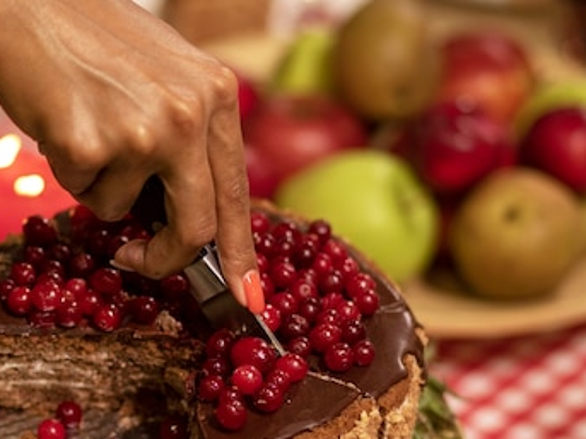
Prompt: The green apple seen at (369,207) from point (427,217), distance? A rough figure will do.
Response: About 4 centimeters.

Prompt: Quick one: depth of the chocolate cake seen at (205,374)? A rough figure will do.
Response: About 96 centimeters.

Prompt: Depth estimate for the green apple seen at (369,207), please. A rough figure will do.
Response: About 126 centimeters.

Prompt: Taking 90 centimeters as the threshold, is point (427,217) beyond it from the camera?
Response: Yes.

